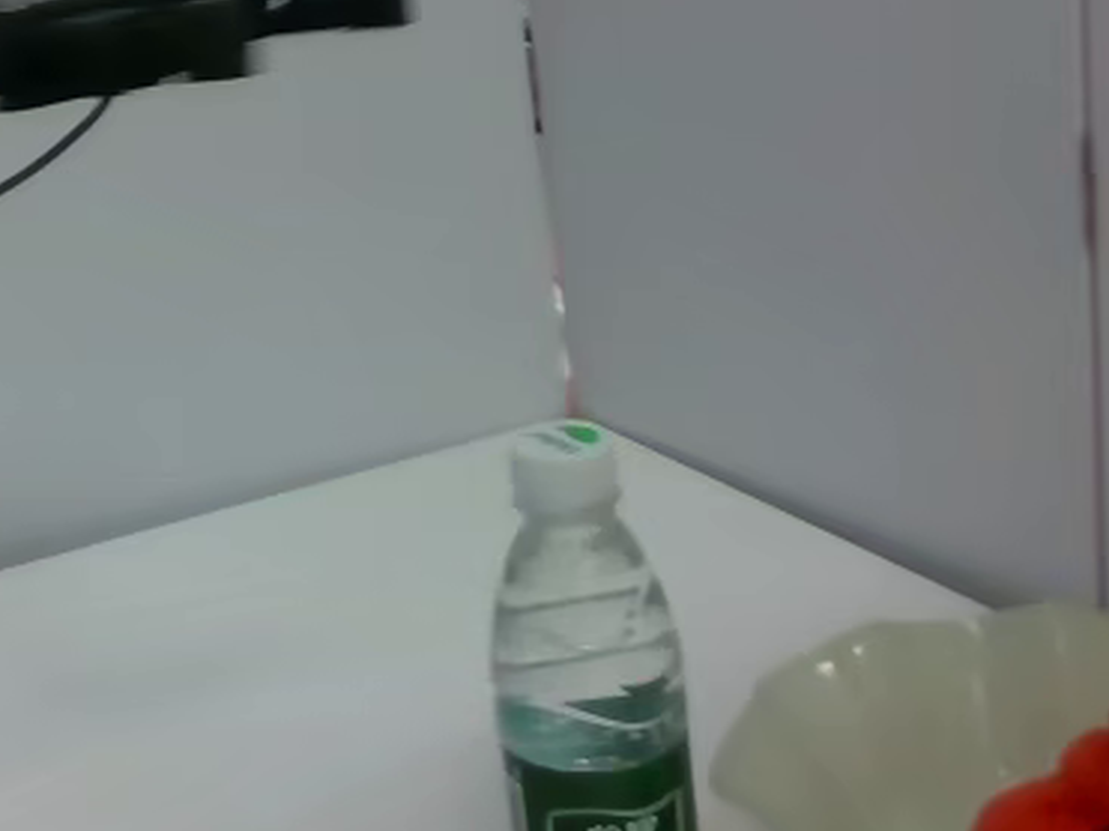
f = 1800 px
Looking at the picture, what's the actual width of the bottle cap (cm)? 3.1
